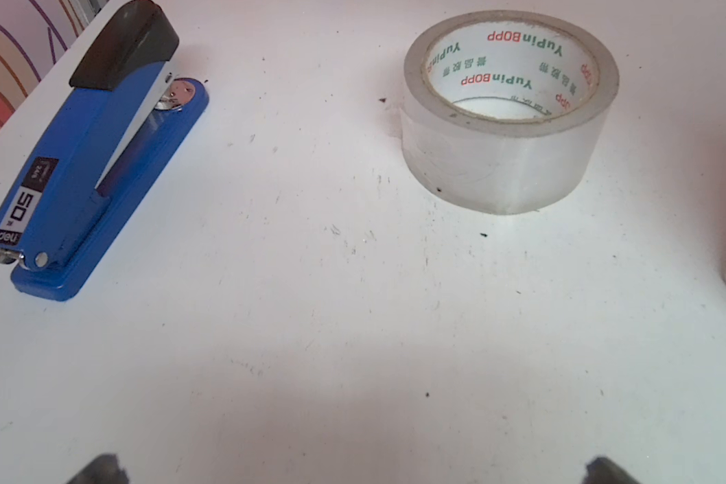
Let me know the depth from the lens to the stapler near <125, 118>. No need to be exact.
23 centimeters
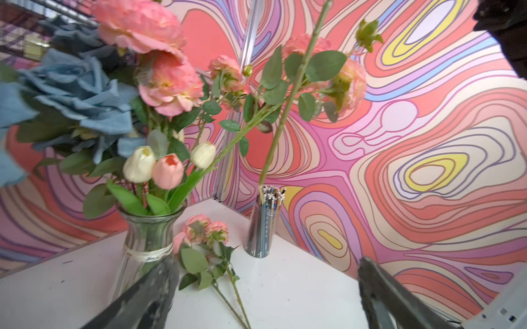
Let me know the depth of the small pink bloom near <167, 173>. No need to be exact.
21 centimeters
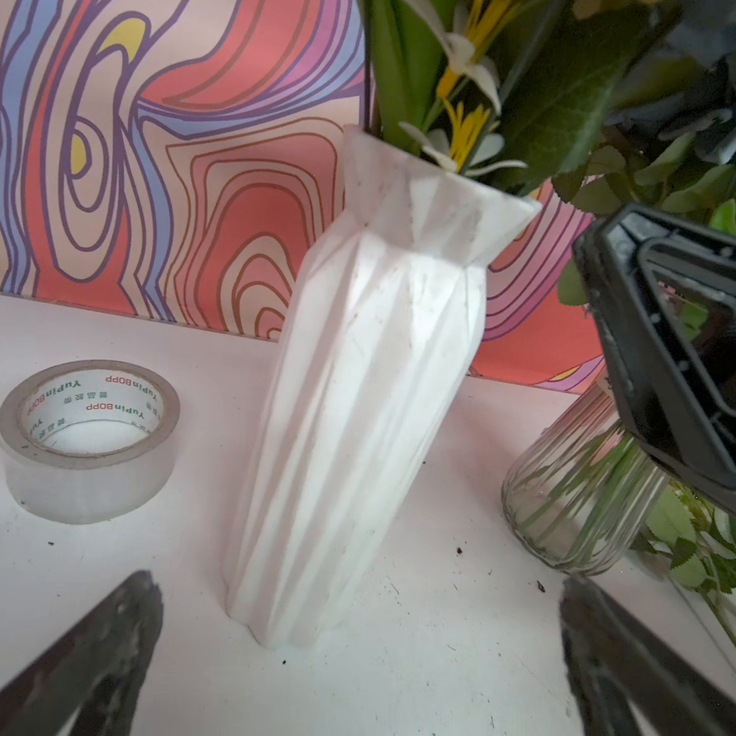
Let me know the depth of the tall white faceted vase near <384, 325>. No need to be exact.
14 centimeters
